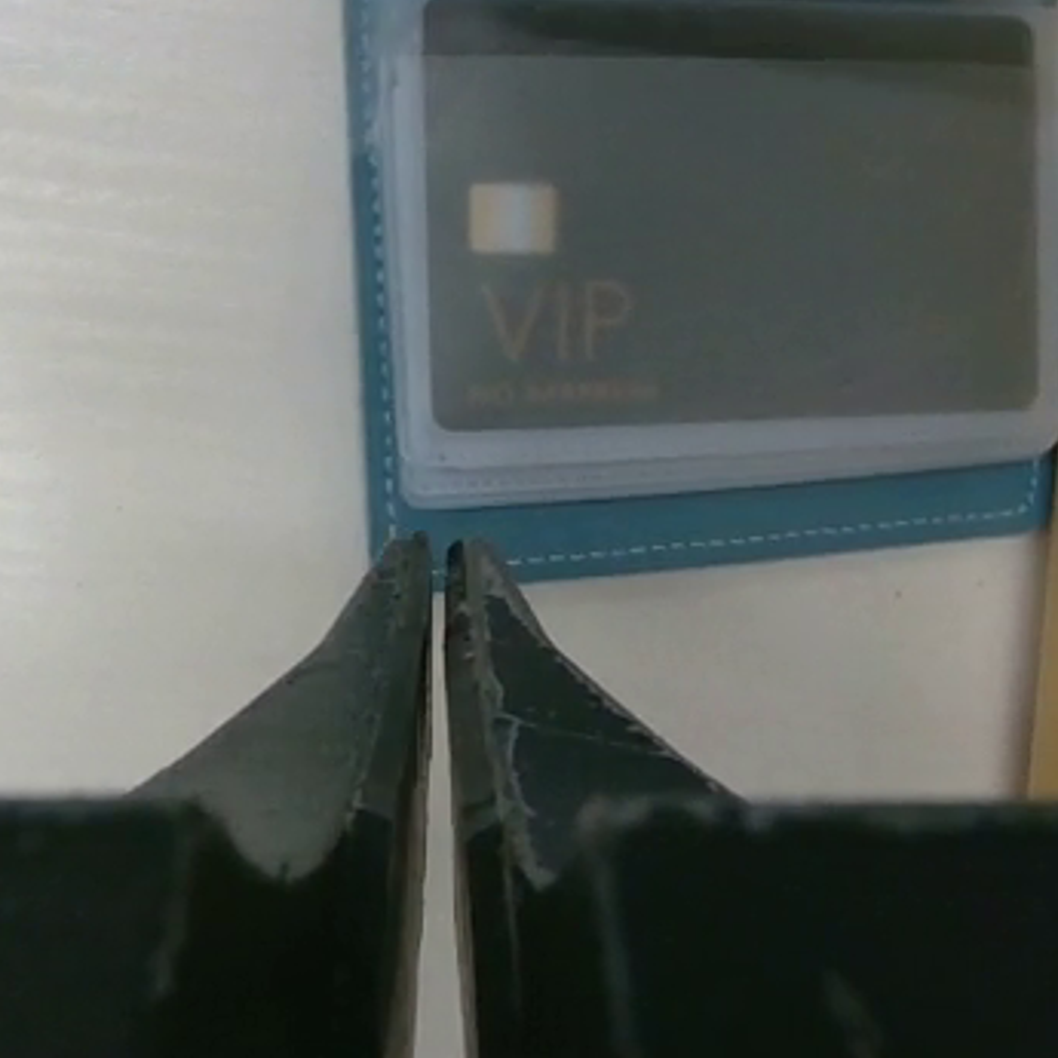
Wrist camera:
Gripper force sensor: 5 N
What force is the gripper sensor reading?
The gripper force sensor reads 5 N.
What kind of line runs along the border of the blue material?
Light dashed stitching
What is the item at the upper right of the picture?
A card holder with a card in it
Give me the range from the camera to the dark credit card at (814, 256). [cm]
~17.2cm.
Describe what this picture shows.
A dark two-fingered gripper is positioned at the lower edge of a blue card holder with a grey VIP card in a clear sleeve, lying on a pale surface.
